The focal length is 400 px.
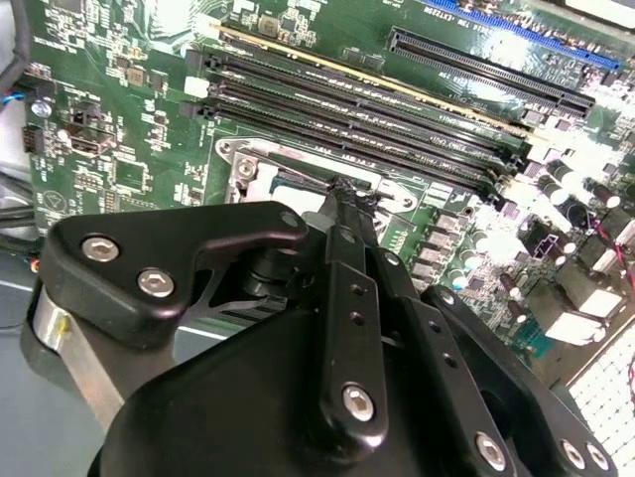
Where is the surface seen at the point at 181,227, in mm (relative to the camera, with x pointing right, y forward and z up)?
(-30, 88, 2)

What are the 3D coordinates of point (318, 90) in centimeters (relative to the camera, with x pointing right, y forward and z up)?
(0.1, 17.1, 6.3)

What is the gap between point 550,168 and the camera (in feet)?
0.615

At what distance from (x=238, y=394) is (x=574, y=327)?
20.1 cm

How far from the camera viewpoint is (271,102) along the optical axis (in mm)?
174

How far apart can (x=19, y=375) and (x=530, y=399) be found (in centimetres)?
22.5

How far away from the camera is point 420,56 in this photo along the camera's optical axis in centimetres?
15.6

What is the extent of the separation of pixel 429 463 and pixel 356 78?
0.146m

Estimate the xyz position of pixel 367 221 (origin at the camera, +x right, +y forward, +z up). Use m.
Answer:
(0.019, 0.143, 0.006)

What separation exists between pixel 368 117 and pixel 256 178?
60 mm

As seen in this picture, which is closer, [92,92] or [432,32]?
[432,32]

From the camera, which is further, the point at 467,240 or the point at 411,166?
the point at 467,240

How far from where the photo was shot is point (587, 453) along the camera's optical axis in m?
0.078

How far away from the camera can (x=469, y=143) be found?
178mm

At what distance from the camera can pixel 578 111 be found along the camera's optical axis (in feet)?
0.535

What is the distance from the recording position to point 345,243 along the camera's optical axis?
0.114 metres

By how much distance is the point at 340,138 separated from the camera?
0.182 meters

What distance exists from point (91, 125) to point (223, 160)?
6.5cm

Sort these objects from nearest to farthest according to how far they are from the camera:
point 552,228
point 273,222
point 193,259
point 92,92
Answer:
1. point 193,259
2. point 273,222
3. point 92,92
4. point 552,228

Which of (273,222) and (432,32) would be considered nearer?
(273,222)

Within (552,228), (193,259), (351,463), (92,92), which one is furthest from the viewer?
(552,228)

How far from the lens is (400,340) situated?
0.092 meters
